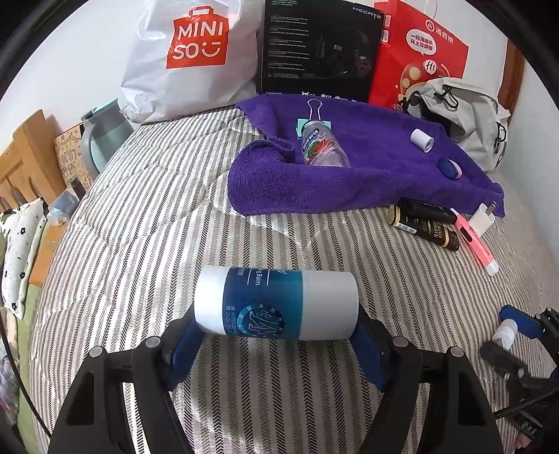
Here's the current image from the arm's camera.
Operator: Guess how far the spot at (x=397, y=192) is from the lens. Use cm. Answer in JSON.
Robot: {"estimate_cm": 15.5}
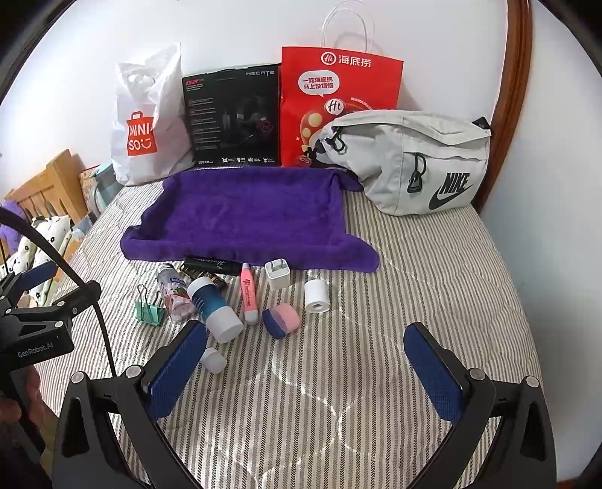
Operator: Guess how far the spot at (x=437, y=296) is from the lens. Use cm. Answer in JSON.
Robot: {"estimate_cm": 28.4}
